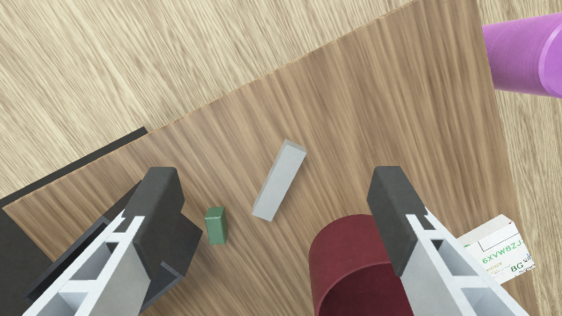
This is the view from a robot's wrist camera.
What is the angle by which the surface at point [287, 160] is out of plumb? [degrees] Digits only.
90
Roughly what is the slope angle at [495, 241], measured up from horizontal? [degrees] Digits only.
0
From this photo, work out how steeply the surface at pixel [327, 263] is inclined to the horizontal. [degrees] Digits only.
88
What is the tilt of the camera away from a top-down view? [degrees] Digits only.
20
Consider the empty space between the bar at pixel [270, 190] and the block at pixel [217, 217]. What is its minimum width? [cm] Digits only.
3.6
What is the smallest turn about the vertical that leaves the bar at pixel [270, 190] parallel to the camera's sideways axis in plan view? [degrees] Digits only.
65
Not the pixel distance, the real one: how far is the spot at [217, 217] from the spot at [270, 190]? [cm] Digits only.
7.2
